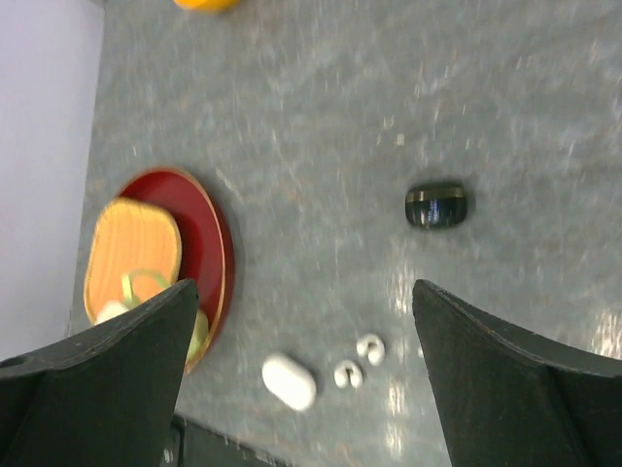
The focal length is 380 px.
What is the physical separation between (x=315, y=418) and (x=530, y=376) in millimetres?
370

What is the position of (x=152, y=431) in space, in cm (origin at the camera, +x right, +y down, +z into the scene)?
(-4.4, 5.5, 10.5)

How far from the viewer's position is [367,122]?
0.396m

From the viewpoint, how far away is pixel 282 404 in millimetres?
422

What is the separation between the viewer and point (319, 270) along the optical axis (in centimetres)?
41.3

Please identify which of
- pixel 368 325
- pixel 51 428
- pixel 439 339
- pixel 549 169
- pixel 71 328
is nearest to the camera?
pixel 51 428

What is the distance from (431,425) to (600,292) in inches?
6.91

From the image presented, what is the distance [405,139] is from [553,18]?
15.1 cm

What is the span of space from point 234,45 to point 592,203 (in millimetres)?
456

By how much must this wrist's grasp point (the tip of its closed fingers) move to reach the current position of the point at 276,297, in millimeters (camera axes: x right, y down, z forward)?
(-36, 52, 291)

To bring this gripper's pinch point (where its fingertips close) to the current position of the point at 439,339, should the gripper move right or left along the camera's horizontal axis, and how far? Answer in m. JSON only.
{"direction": "right", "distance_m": 0.043}

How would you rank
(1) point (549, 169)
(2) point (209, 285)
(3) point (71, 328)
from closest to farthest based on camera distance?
(1) point (549, 169) < (2) point (209, 285) < (3) point (71, 328)

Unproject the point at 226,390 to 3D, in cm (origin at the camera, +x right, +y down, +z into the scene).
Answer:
(-10.2, 19.4, 46.8)

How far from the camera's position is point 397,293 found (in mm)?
364

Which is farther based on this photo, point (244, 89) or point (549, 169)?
point (244, 89)

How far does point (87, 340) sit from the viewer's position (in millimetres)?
88

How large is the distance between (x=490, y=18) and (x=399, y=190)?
17.2 cm

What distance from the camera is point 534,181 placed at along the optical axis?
31.0 cm

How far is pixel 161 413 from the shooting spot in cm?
11.2

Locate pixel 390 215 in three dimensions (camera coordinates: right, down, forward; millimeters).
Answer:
(80, -18, 374)

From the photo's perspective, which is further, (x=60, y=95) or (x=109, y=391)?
(x=60, y=95)

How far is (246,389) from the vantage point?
45.1 cm

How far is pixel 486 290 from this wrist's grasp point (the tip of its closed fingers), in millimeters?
232

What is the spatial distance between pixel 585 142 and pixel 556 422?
1.003 feet

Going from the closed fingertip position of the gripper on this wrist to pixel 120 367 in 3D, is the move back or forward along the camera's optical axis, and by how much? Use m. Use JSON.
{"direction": "back", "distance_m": 0.061}

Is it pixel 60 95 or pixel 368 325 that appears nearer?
pixel 368 325

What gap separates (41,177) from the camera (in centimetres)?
70.4
